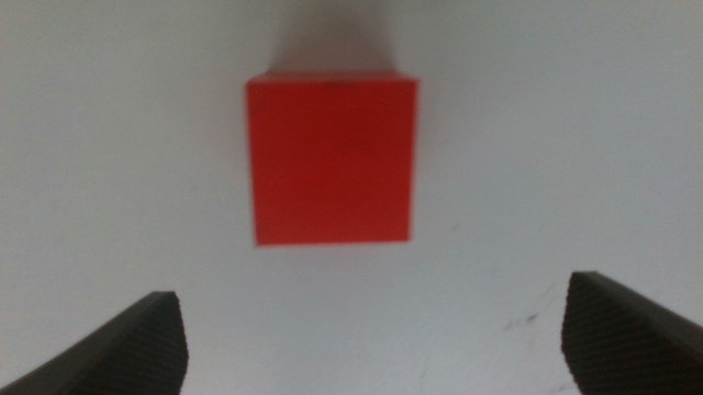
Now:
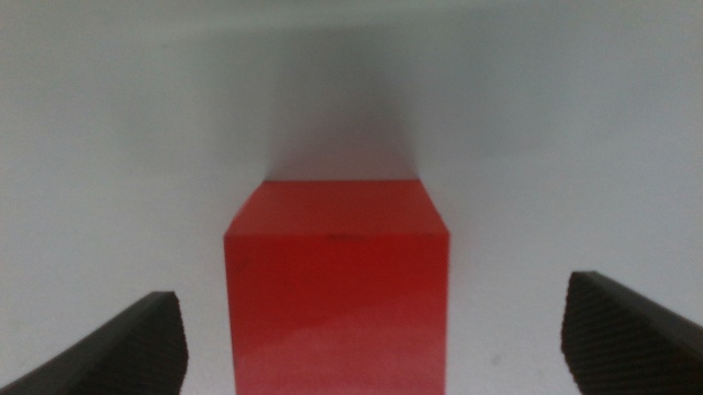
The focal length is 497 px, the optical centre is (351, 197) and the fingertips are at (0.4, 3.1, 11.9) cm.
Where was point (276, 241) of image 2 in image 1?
[284, 88]
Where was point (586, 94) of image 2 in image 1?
out of view
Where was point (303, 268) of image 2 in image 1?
[305, 110]
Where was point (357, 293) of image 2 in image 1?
[345, 132]
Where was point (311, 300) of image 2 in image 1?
[310, 137]
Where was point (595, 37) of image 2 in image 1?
out of view
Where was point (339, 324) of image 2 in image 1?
[332, 163]
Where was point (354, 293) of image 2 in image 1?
[343, 132]
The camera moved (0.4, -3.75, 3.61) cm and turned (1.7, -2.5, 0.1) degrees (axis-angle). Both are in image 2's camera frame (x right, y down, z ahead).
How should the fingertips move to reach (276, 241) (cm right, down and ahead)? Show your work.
Same point in image 1: (284, 88)
Lens distortion: small
Without the rotation = (284, 88) rotated by (-1.7, 2.5, -0.1) degrees = (306, 104)
Shift in y = 104 − 241 = -137 px
Pixels from centre = 104 − 197 = -93 px
Depth = (focal length × move down − pixels from centre × move ahead) ÷ shift = (497 × (-3.75) − (-93) × 3.61) ÷ (-137) = (-1863.75 − (-335.73)) ÷ (-137) = -1528.02 ÷ (-137) = 11.2 cm
Right of the camera = (x − centre x) × depth ÷ focal length = (276 − 351) × 11.2 ÷ 497 = -1.7 cm
Down from the camera = (y − centre y) × depth ÷ focal length = (241 − 197) × 11.2 ÷ 497 = 1.0 cm
From the fingertips = (right, down, depth) − fingertips = (-1.7, 1.0, 11.2) − (0.4, 3.1, 11.9) = (-2.1, -2.1, -0.7) cm
Is that point where the fingertips would close? no
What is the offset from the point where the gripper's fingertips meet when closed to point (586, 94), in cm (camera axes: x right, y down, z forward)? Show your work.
Same point in image 1: out of view, so can't triangulate
Depth ≈ 15.0 cm
Right of the camera = (x − centre x) × depth ÷ focal length = (586 − 351) × 15.0 ÷ 497 = 7.1 cm
Down from the camera = (y − centre y) × depth ÷ focal length = (94 − 197) × 15.0 ÷ 497 = -3.1 cm
From the fingertips = (right, down, depth) − fingertips = (7.1, -3.1, 15.0) − (0.4, 3.1, 11.9) = (6.7, -6.2, 3.1) cm
Is that point where the fingertips would close? no
